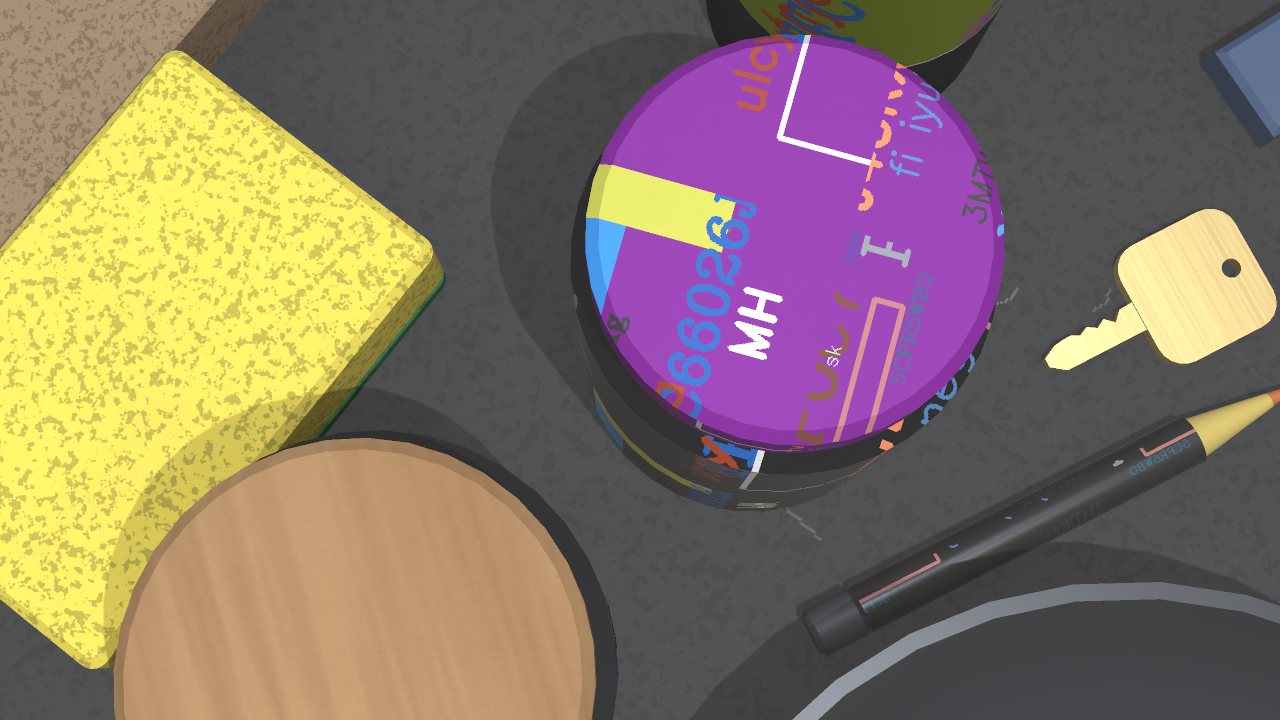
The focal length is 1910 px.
What's the range from the camera to the pen seen at (1025,525)? Measure in centimetres. 37.8
Which is closer to the camera if you compare the sponge seen at (177,336) and the spot at pixel (648,162)? spot at pixel (648,162)
Give the depth of the key seen at (1180,295) relative to the camera. Measure in centimetres. 39.2
Relative to the camera, is the spot at pixel (167,8) nearer than the jar seen at (782,269)? Return a boolean. False
Let me know the depth of the spot at pixel (584,173). Measure in centimetres. 39.9
Tell me: the spot at pixel (1167,635) or the spot at pixel (676,73), which is nearer the camera? spot at pixel (676,73)
Looking at this photo, what's the depth of the spot at pixel (485,88)? Measure in centimetres. 40.1
